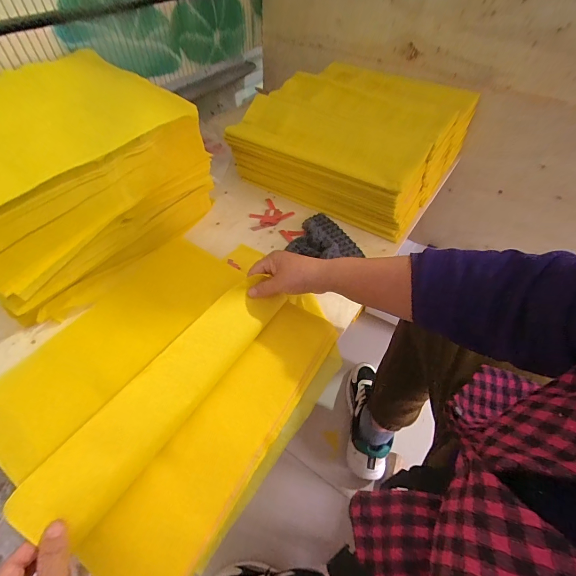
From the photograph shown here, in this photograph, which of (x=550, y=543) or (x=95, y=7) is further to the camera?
(x=95, y=7)

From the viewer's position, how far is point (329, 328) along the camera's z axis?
18.20 inches

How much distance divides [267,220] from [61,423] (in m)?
0.44

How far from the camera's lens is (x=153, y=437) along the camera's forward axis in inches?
13.61

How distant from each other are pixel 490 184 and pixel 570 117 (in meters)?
0.19

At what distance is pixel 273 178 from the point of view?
64.4cm

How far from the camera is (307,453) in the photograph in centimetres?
74.8

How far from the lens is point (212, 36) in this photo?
77.5 centimetres

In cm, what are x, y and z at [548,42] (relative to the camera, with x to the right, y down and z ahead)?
(53.7, -50.6, 63.3)

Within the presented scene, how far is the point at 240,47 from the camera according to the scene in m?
0.89

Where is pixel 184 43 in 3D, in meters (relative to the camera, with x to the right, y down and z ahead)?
(-0.247, -0.587, 0.736)

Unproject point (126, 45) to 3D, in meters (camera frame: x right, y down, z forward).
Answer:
(-0.329, -0.494, 0.627)

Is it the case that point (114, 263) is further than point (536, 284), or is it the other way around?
point (114, 263)

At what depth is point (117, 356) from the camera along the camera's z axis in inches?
16.97

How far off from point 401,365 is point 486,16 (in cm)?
71.8

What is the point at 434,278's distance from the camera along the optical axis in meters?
0.35

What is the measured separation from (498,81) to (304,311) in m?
0.70

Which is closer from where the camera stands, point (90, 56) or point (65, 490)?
point (65, 490)

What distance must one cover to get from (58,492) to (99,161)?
36.6 centimetres

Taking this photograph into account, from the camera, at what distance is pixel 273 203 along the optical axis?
25.64 inches

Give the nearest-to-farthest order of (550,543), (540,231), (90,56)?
(550,543)
(90,56)
(540,231)

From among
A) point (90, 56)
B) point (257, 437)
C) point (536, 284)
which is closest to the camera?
point (536, 284)

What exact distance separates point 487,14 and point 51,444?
1015 mm
